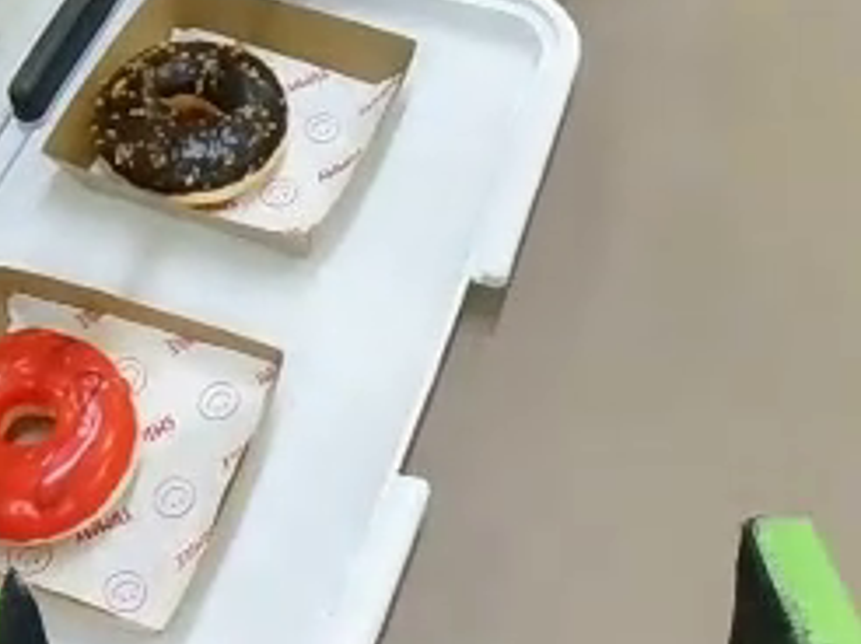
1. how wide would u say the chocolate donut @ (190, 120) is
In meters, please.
0.091 meters
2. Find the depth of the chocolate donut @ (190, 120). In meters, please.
0.595 meters
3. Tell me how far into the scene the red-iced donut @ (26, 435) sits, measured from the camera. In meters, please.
0.523 meters
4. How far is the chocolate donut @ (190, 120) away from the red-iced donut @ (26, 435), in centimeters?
16.8 centimeters
